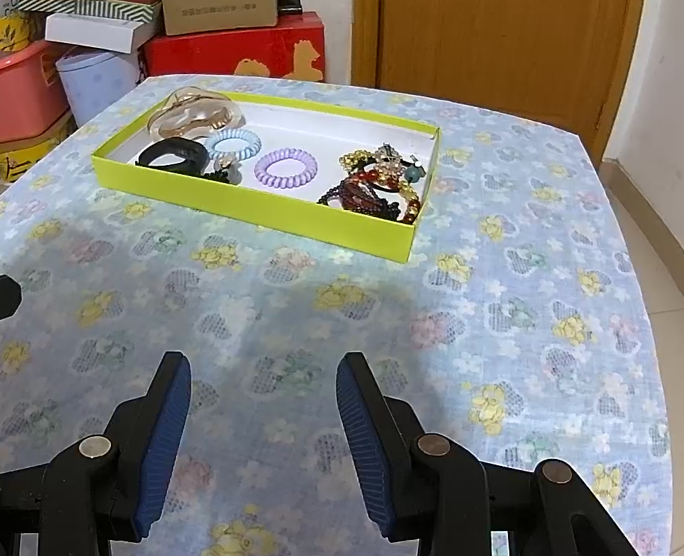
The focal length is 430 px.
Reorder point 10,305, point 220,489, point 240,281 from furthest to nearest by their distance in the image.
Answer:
1. point 240,281
2. point 220,489
3. point 10,305

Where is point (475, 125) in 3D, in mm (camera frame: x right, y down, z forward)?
(156, -167, 445)

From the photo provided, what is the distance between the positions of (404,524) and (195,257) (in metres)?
0.243

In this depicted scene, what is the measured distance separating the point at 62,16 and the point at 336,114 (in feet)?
2.235

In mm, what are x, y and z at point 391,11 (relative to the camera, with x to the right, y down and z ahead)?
(149, -636, 888)

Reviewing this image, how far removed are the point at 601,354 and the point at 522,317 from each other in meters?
0.064

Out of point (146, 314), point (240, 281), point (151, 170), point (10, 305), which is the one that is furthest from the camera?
point (151, 170)

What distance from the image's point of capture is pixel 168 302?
25.1 centimetres

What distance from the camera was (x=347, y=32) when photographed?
95.7cm

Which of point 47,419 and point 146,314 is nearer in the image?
point 47,419

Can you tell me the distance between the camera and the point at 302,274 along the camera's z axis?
0.276m

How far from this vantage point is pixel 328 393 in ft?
0.721

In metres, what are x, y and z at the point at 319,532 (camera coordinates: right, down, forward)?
(-0.005, 0.115, 0.170)

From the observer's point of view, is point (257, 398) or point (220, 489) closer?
point (220, 489)

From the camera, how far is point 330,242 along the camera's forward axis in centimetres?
29.6

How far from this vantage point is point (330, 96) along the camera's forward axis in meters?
0.471

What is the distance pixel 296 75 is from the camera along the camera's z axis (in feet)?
2.866

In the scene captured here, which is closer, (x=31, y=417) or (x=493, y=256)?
(x=31, y=417)

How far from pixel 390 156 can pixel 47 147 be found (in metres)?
0.803

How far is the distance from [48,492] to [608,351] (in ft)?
0.990

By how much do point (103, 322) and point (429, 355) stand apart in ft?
0.653

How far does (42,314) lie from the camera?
0.767ft

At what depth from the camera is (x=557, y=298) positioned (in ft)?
0.906
